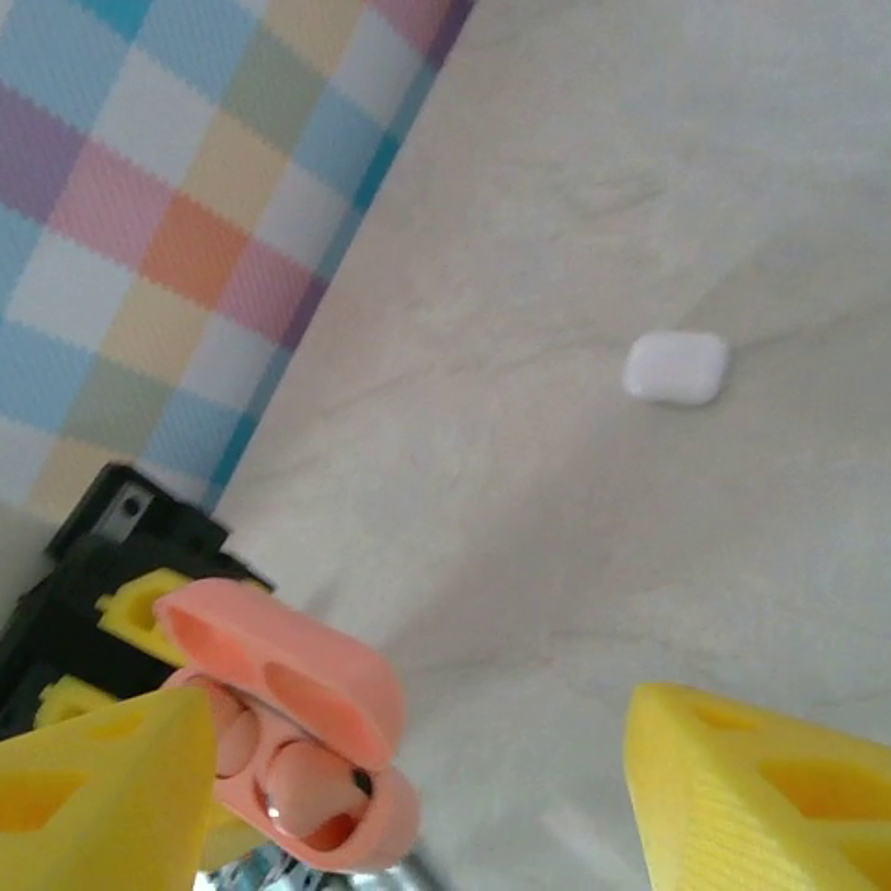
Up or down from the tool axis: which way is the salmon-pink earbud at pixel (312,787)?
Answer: down
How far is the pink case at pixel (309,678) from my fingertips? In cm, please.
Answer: 3.6
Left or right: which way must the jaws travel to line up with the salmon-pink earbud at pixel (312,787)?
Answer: left
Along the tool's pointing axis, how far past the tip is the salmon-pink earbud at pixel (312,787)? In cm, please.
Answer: 1.8
